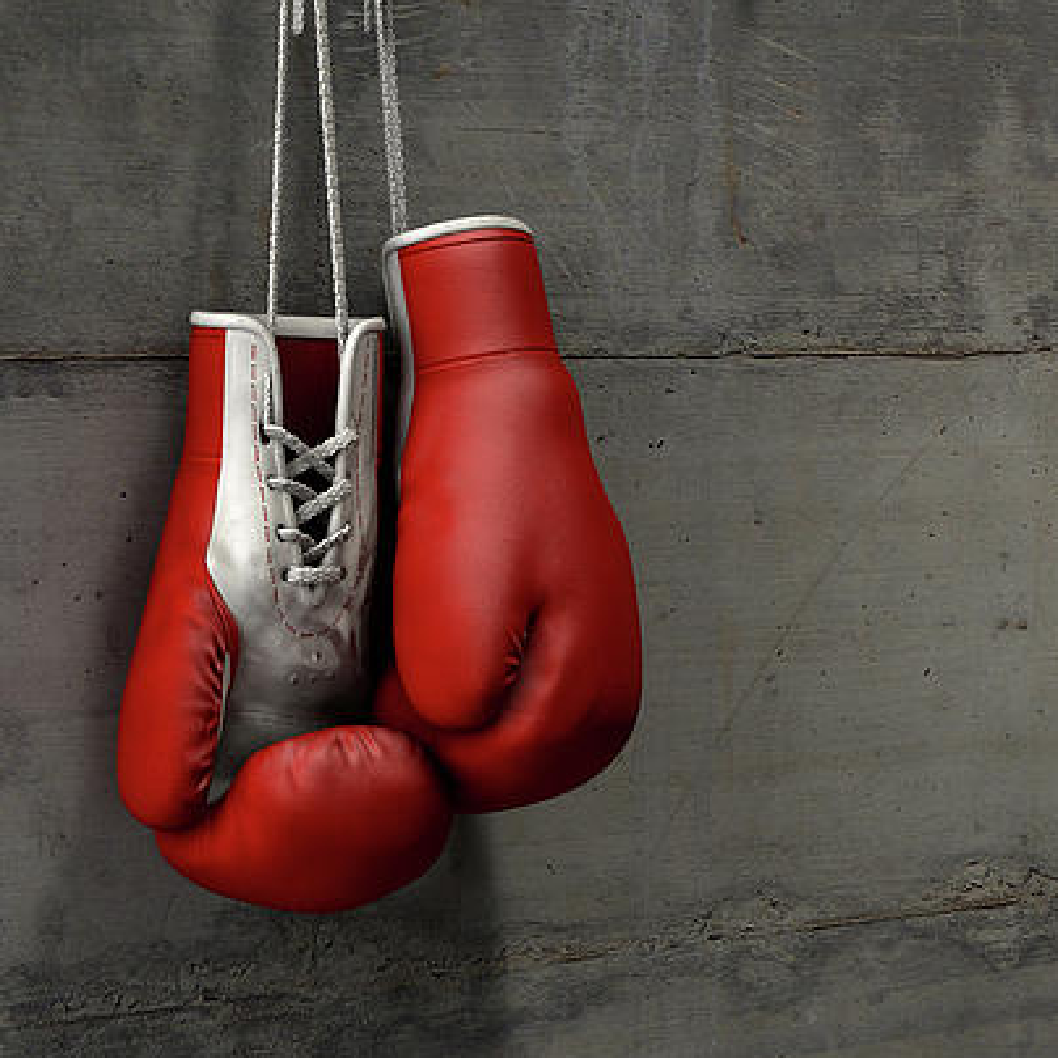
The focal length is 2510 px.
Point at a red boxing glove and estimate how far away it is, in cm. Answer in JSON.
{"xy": [501, 532], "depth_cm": 120.4}
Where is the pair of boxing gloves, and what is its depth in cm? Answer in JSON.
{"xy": [302, 585], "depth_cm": 124.1}
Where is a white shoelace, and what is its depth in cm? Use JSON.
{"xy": [318, 22], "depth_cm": 128.1}
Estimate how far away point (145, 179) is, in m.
1.342
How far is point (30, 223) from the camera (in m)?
1.324
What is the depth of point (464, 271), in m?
1.250
